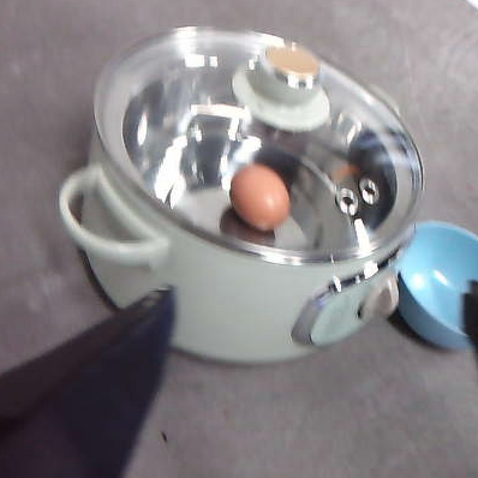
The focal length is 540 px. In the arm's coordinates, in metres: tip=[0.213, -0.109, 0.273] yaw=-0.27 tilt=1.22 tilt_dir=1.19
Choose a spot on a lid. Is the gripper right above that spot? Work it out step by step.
Lid: pixel (193, 107)
Spot straight below the gripper: below the picture
Error right in the picture ≈ -0.061 m
Error up in the picture ≈ 0.309 m
Picture right, in the arm's axes = (cos(yaw), sin(yaw)) = (cos(-0.27), sin(-0.27)) = (0.964, -0.267)
Picture up, in the arm's axes = (-sin(yaw), cos(yaw)) = (0.267, 0.964)
Move = error right · picture right + error up · picture up = -0.061 · (0.964, -0.267) + 0.309 · (0.267, 0.964) = (0.024, 0.314) m
Target = tip + move = (0.213, -0.109) + (0.024, 0.314) = (0.237, 0.205) m
Length of the move = √(0.024² + 0.314²) = 0.315 m
Lined up (within 0.02 m)? 0.315 ≥ 0.02, so no
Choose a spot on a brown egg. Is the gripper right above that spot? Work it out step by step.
Brown egg: pixel (261, 197)
Spot straight below the gripper: below the picture
Error right in the picture ≈ 0.008 m
Error up in the picture ≈ 0.243 m
Picture right, in the arm's axes = (cos(yaw), sin(yaw)) = (cos(-0.27), sin(-0.27)) = (0.964, -0.267)
Picture up, in the arm's axes = (-sin(yaw), cos(yaw)) = (0.267, 0.964)
Move = error right · picture right + error up · picture up = 0.008 · (0.964, -0.267) + 0.243 · (0.267, 0.964) = (0.073, 0.232) m
Target = tip + move = (0.213, -0.109) + (0.073, 0.232) = (0.286, 0.123) m
Length of the move = √(0.073² + 0.232²) = 0.243 m
Lined up (within 0.02 m)? 0.243 ≥ 0.02, so no
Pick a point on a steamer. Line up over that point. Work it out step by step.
Steamer: pixel (228, 299)
Spot straight below the gripper: below the picture
Error right in the picture ≈ -0.006 m
Error up in the picture ≈ 0.126 m
Picture right, in the arm's axes = (cos(yaw), sin(yaw)) = (cos(-0.27), sin(-0.27)) = (0.964, -0.267)
Picture up, in the arm's axes = (-sin(yaw), cos(yaw)) = (0.267, 0.964)
Move = error right · picture right + error up · picture up = -0.006 · (0.964, -0.267) + 0.126 · (0.267, 0.964) = (0.028, 0.123) m
Target = tip + move = (0.213, -0.109) + (0.028, 0.123) = (0.241, 0.014) m
Length of the move = √(0.028² + 0.123²) = 0.126 m
Lined up before moving (within 0.02 m)? 0.126 ≥ 0.02, so no
